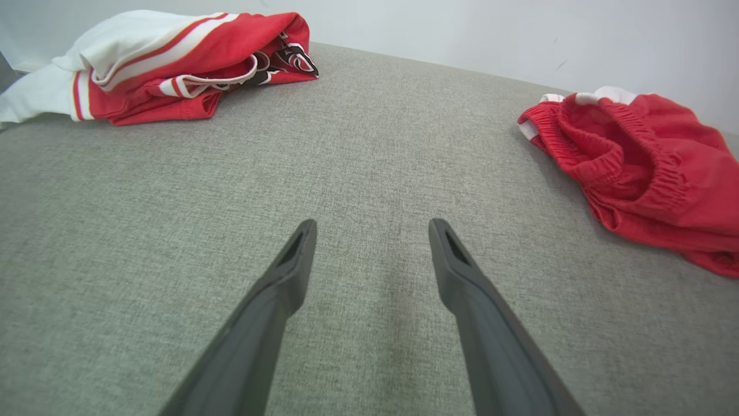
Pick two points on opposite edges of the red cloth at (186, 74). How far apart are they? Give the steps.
True size ≈ 18.6 cm
Endpoints: (73, 116), (308, 30)
Size in the image = √((308 − 73)² + (116 − 30)²) = 250 px
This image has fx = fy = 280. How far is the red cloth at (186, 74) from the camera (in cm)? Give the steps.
Depth = focal length × true size / size in the image = 280 × 18.6 / 250 = 20.8 cm
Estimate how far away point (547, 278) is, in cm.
14.8
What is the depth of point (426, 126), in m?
0.22
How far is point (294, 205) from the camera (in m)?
0.16
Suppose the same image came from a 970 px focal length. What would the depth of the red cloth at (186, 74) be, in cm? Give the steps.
Depth = focal length × true size / size in the image = 970 × 18.6 / 250 = 72.2 cm
